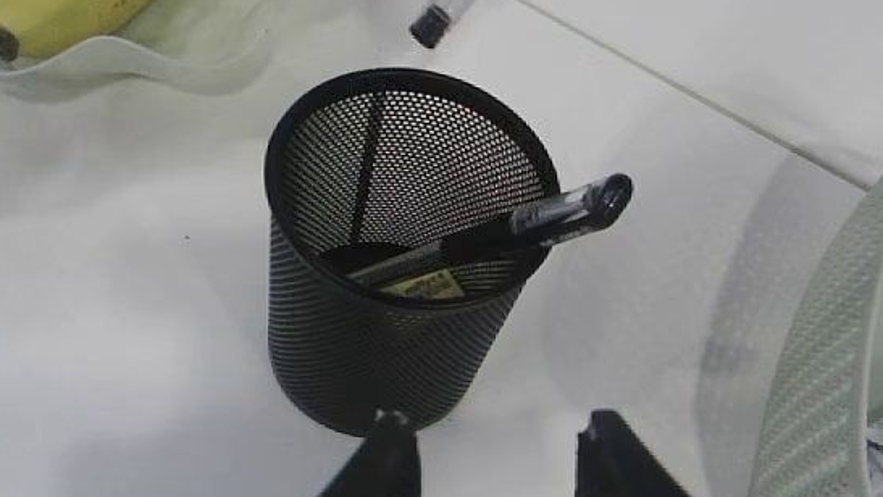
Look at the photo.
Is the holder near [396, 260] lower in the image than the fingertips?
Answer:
no
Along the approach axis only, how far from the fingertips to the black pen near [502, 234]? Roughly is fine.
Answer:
10 cm
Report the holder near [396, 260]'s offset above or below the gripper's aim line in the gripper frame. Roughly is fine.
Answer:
down by 3 cm
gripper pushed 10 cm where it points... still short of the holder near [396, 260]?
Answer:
yes
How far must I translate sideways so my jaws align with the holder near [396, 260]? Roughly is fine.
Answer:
left by 3 cm
